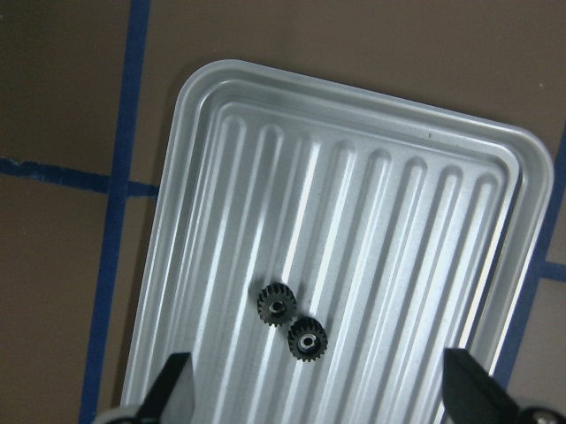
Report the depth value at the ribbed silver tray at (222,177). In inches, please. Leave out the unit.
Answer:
8.8
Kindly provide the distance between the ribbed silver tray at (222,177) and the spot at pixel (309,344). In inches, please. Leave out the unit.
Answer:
4.1
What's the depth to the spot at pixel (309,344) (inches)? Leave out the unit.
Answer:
9.1
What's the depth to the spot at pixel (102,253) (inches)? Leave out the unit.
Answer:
9.0
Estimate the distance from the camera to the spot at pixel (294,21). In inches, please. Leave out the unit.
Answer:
8.3
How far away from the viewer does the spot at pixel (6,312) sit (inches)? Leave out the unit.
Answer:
9.2
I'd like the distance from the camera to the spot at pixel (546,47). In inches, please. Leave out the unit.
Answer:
8.5
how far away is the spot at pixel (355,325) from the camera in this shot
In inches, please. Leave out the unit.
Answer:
9.4
